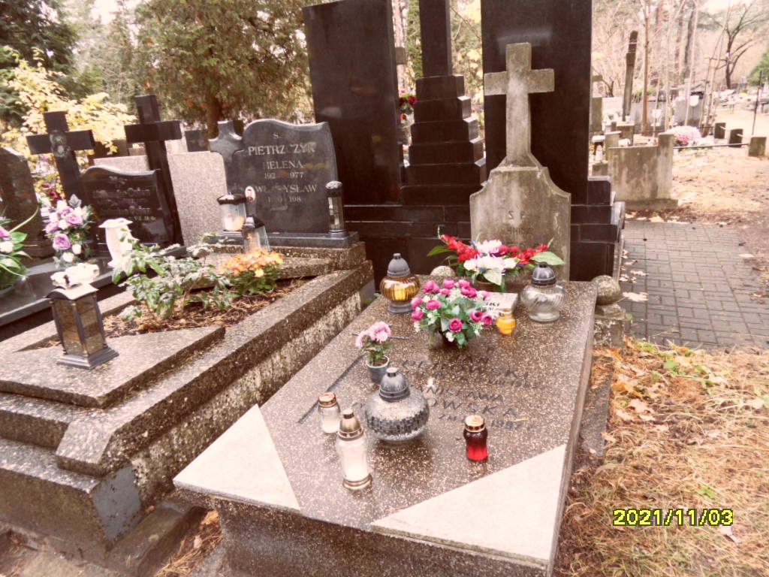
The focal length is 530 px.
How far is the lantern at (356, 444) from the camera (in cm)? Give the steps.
Edges: (345, 408), (361, 490)
Physical span ≈ 21.5 cm
Apparent span = sqrt((361 - 345)^2 + (490 - 408)^2) = 84 px
Distance from the camera = focal length * physical span / apparent span = 530 * 21.5 / 84 = 135.7 cm
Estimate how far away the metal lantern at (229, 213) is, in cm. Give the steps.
Edges: (231, 193), (231, 233)
Physical span ≈ 28.6 cm
Apparent span = 233 - 193 = 40 px
Distance from the camera = focal length * physical span / apparent span = 530 * 28.6 / 40 = 378.9 cm
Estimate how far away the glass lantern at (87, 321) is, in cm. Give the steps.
Edges: (78, 285), (91, 368)
Physical span ≈ 34.0 cm
Apparent span = sqrt((91 - 78)^2 + (368 - 285)^2) = 84 px
Distance from the camera = focal length * physical span / apparent span = 530 * 34.0 / 84 = 214.5 cm
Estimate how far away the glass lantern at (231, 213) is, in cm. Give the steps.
Edges: (231, 193), (231, 232)
Physical span ≈ 28.4 cm
Apparent span = 232 - 193 = 39 px
Distance from the camera = focal length * physical span / apparent span = 530 * 28.4 / 39 = 385.9 cm
